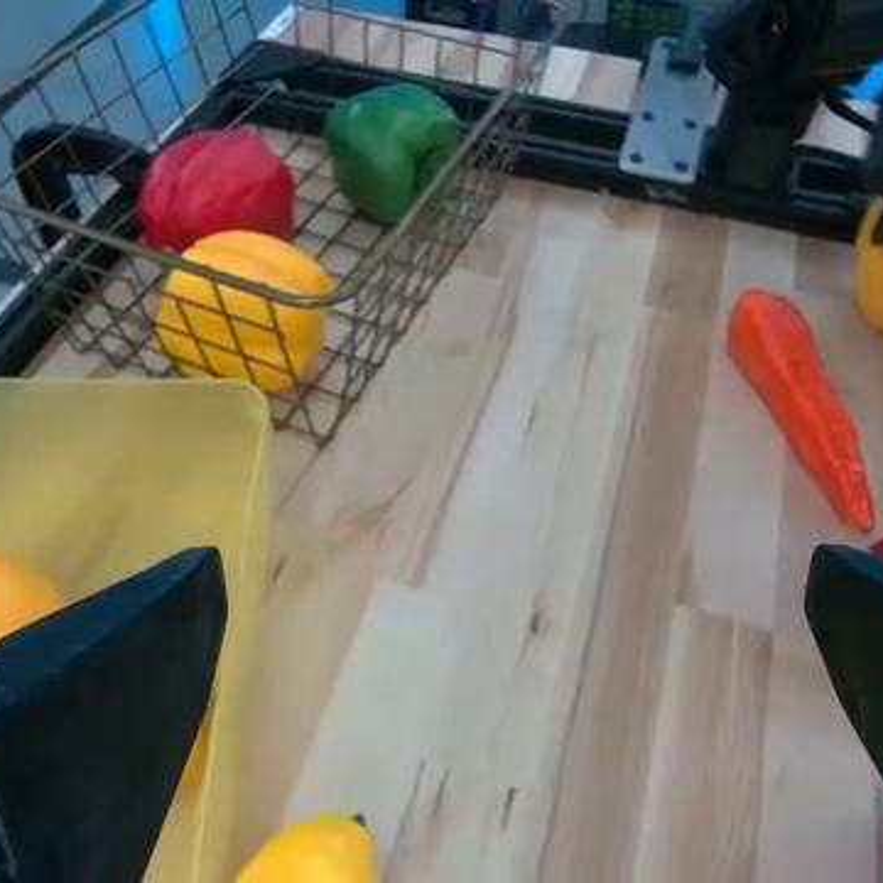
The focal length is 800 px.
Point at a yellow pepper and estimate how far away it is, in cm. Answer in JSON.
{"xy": [231, 332], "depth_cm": 34.9}
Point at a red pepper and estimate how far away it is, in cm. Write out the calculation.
Location: (217, 185)
Opposite edges: (141, 195), (293, 181)
Size in pixels = √((293 - 141)² + (195 - 181)²) = 153 px
True size ≈ 8.3 cm
Depth = focal length · true size / size in pixels = 800 · 8.3 / 153 = 43.4 cm
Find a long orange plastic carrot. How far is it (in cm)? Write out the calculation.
Location: (771, 344)
Opposite edges: (741, 297), (870, 491)
Size in pixels = √((870 - 741)² + (491 - 297)²) = 233 px
True size ≈ 12.3 cm
Depth = focal length · true size / size in pixels = 800 · 12.3 / 233 = 42.2 cm
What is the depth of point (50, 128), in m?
0.492
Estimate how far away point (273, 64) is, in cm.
59.2
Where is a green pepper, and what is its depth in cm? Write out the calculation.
Location: (391, 133)
Opposite edges: (344, 191), (427, 88)
Size in pixels = √((427 - 344)² + (191 - 88)²) = 132 px
True size ≈ 7.9 cm
Depth = focal length · true size / size in pixels = 800 · 7.9 / 132 = 47.9 cm
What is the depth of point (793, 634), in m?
0.352
